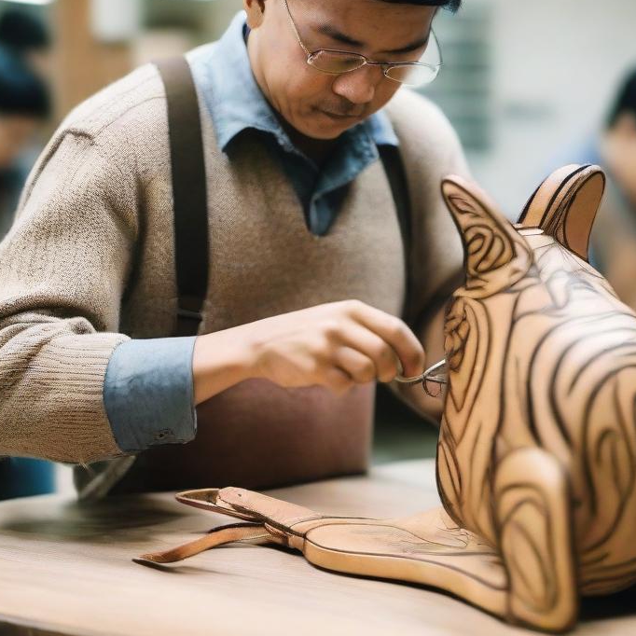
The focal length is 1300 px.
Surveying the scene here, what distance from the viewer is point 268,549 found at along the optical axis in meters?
1.41

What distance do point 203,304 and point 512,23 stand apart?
5.34 metres

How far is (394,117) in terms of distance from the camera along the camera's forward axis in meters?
1.85

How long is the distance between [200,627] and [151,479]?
0.58 meters

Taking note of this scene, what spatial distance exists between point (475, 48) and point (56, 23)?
3504mm

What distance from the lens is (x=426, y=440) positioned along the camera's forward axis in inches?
230

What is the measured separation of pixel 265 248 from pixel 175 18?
6.50 meters

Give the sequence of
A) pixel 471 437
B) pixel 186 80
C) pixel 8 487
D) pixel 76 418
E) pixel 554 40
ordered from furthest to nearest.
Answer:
pixel 554 40 → pixel 8 487 → pixel 186 80 → pixel 76 418 → pixel 471 437

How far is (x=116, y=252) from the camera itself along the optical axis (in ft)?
5.04

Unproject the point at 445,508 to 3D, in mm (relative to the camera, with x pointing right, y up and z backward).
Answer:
(130, -195, -1324)

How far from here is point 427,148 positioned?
1855 mm

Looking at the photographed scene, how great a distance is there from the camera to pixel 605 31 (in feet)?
21.2

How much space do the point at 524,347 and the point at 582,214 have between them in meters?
0.20

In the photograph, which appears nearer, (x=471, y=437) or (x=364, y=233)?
(x=471, y=437)

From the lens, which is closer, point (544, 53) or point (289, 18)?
point (289, 18)

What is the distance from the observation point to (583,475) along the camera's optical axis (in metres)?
1.09

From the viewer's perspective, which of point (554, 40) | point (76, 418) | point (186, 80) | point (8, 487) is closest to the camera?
point (76, 418)

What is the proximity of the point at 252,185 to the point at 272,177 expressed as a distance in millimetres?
32

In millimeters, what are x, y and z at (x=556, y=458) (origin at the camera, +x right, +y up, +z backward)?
(200, -118, -1083)

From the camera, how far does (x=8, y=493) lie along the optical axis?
11.2 ft

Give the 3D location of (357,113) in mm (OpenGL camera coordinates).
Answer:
(48, 251, -1578)

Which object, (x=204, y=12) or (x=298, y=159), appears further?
(x=204, y=12)

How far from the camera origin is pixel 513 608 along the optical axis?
1117 millimetres
